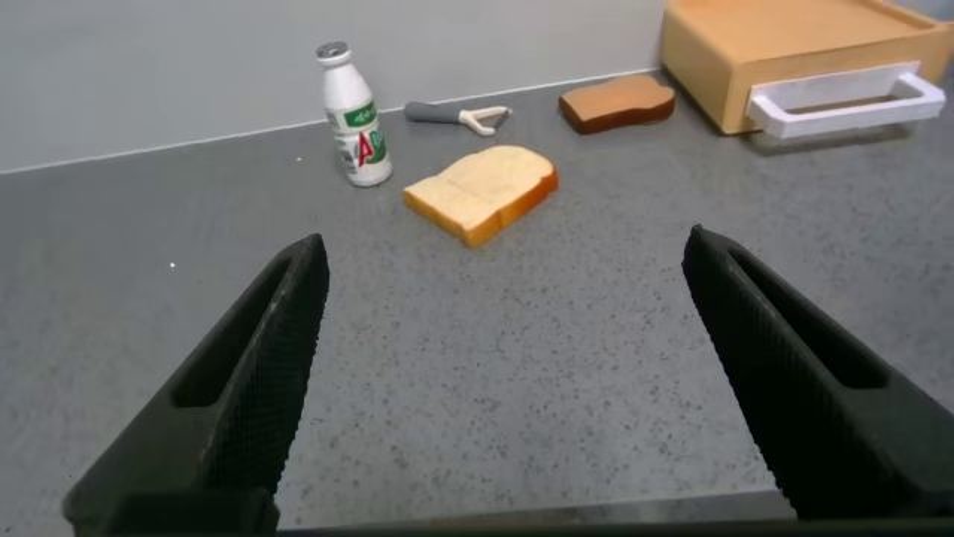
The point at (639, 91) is 23 mm above the counter.
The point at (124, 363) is 0 mm above the counter.
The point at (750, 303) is 198 mm above the counter.
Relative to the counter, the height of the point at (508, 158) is 20 mm.
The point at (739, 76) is 66 mm above the counter.
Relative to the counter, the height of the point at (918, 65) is 52 mm.
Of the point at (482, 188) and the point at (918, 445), the point at (482, 188) is lower.
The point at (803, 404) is 196 mm above the counter.
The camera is 272 mm above the counter.
